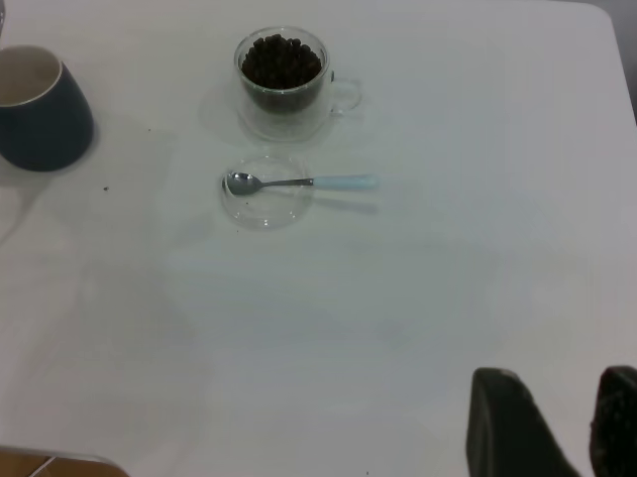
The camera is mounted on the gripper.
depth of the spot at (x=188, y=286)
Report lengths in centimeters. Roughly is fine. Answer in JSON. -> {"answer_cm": 52}
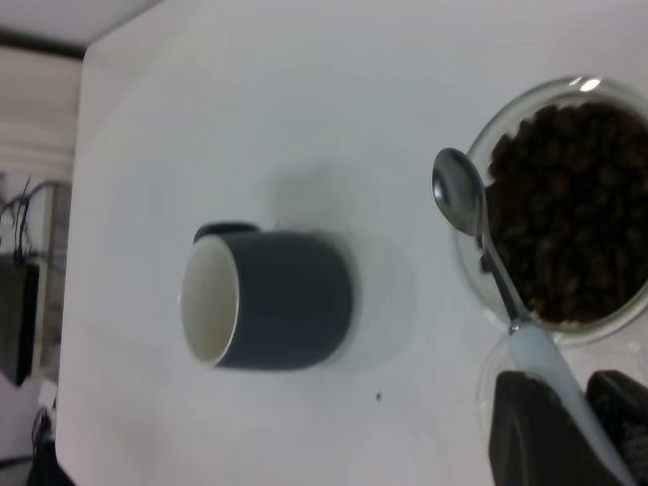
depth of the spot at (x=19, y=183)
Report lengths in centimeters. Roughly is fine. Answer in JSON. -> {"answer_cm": 143}
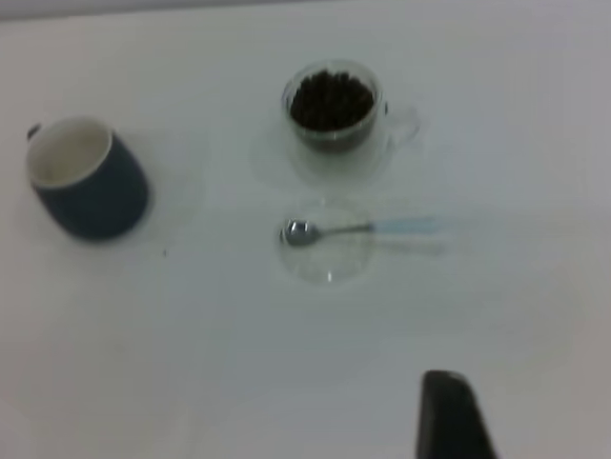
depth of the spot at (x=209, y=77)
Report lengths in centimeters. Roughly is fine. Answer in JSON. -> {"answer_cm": 69}
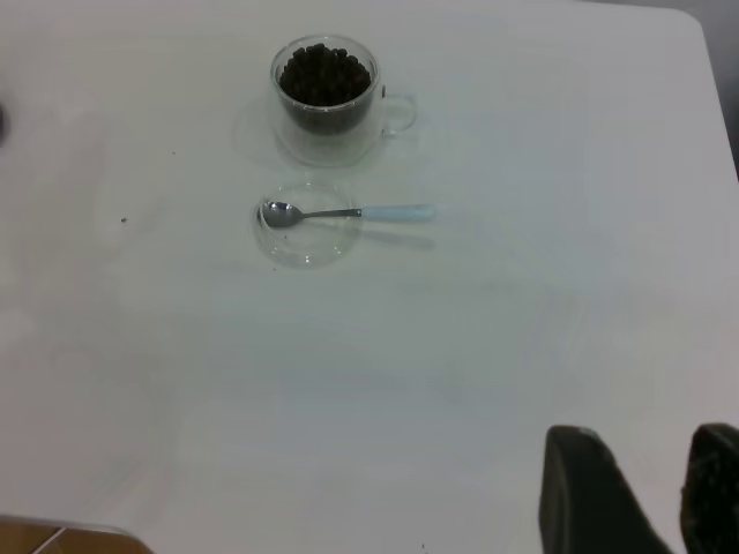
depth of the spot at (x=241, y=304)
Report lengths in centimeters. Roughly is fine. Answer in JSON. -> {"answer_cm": 53}
